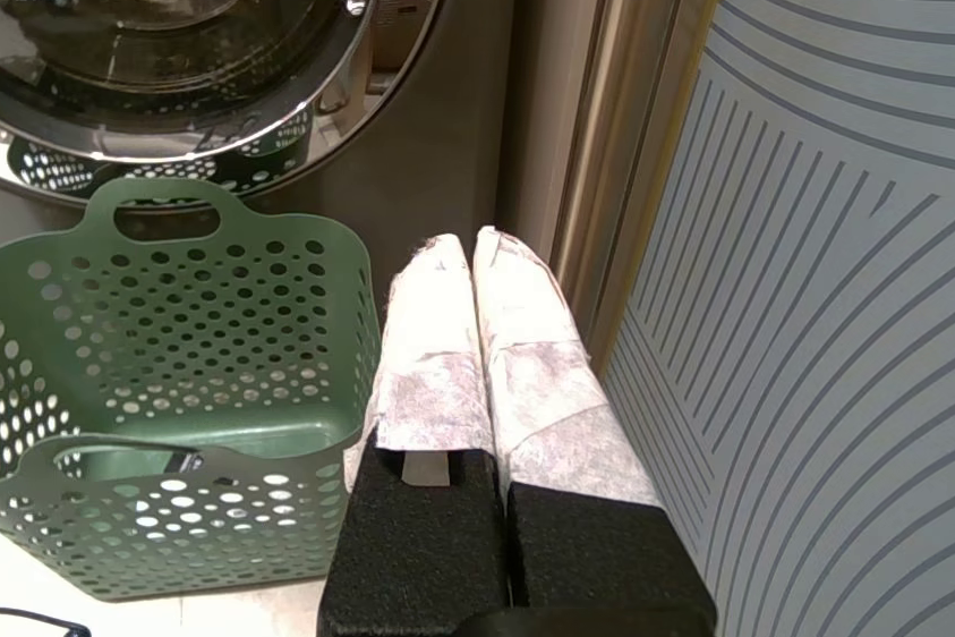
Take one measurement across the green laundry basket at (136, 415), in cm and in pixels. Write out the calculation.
Physical size: about 40.3 cm
Opposite edges: (83, 590), (207, 183)
Size in pixels = sqrt((207 - 83)^2 + (590 - 183)^2) = 425 px
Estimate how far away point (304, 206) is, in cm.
77.9
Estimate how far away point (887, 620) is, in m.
0.282
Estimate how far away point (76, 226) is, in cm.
69.2
